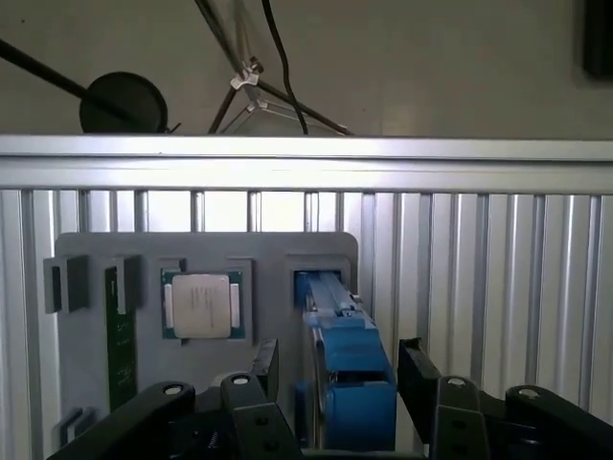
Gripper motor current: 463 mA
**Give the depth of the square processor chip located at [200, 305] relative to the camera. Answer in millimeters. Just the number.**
244

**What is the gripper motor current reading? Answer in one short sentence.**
The gripper motor current is 463 mA.

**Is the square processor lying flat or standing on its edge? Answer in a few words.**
Lying flat

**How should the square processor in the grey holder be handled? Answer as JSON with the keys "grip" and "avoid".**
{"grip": "hold it gently by its edges", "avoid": "touching the contacts, squeezing hard or dropping it"}

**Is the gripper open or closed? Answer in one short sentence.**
The gripper is open.

